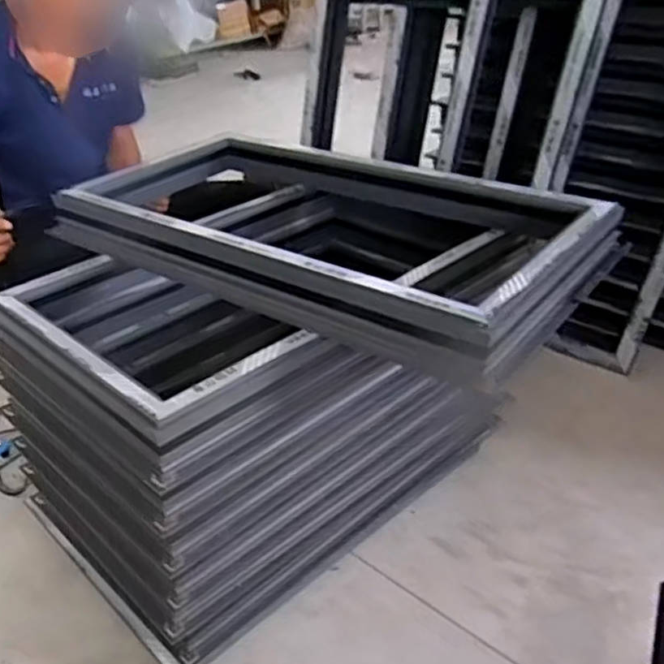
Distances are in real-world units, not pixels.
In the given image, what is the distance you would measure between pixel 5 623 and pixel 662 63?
1.89 meters

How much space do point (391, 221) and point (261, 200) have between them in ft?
0.95

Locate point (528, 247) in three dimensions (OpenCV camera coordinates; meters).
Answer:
(0.351, -0.148, 1.278)

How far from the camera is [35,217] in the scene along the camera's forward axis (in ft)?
4.00

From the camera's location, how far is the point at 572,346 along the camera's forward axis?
191.6cm

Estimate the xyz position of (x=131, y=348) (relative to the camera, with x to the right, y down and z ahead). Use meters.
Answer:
(-0.405, 0.033, 1.256)

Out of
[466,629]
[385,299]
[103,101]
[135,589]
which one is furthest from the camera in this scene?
[103,101]

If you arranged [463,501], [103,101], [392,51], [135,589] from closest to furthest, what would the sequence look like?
[135,589] → [463,501] → [103,101] → [392,51]

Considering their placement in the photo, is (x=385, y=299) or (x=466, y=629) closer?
(x=385, y=299)

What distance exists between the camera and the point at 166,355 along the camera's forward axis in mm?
1325

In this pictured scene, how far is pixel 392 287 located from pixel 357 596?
0.64 m

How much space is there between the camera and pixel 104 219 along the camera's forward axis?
1154 mm

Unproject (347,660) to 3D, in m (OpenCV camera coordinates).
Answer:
(0.028, 0.567, 1.064)

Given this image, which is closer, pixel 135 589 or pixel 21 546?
pixel 135 589

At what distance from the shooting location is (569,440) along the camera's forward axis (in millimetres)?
1507

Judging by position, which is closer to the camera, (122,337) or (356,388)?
(356,388)

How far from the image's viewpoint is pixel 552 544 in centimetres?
131.0

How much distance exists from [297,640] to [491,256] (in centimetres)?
79.7

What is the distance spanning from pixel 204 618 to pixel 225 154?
3.365 feet

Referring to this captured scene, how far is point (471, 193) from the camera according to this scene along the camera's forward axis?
1234mm

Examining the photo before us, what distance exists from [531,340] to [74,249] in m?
0.84

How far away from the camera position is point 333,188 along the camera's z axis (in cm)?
146.0

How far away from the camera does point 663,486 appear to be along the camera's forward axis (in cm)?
144.5
